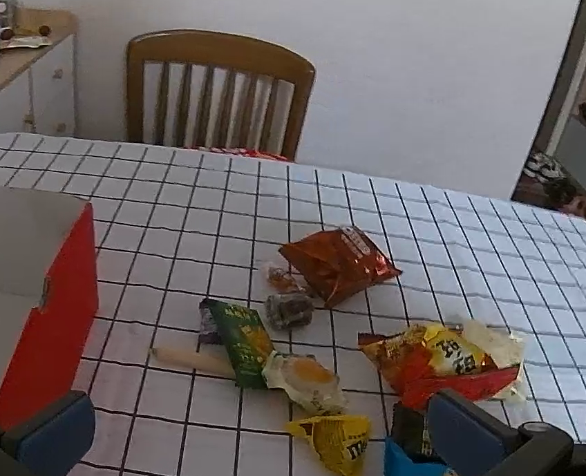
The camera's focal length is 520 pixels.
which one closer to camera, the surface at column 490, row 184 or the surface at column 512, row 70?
The surface at column 512, row 70.
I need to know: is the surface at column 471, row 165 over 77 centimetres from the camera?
Yes.
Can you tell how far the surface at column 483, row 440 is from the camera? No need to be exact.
10 centimetres.
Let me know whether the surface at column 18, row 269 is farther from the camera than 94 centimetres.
No.
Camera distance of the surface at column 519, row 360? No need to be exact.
44 centimetres.
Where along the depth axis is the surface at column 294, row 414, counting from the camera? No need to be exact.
37 centimetres.
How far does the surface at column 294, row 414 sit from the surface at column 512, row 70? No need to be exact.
123 centimetres.
